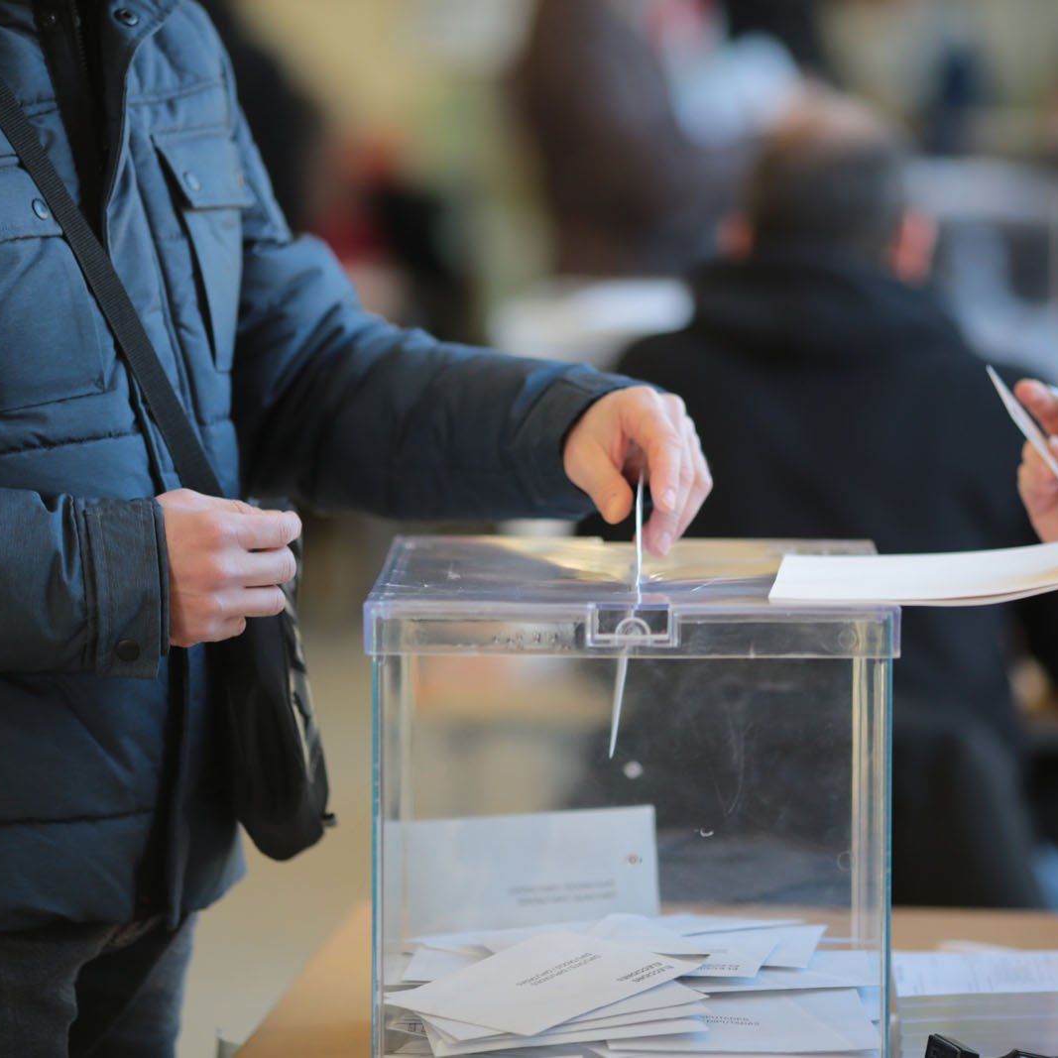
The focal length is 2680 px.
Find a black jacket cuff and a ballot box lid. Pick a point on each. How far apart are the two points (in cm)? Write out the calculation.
Black jacket cuff: at (127, 586), depth ≈ 165.2 cm
Ballot box lid: at (611, 598), depth ≈ 168.6 cm
Difference in the image plane ≈ 29.8 cm
Depth difference = 168.6 - 165.2 = 3.4 cm
Total distance = sqrt(difference in the image plane^2 + depth difference^2) = sqrt(29.8^2 + 3.4^2) = 30.0 cm
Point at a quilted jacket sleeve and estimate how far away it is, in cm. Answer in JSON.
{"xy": [388, 396], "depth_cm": 196.4}
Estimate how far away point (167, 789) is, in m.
1.792
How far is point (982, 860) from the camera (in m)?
2.489
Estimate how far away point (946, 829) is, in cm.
249.5
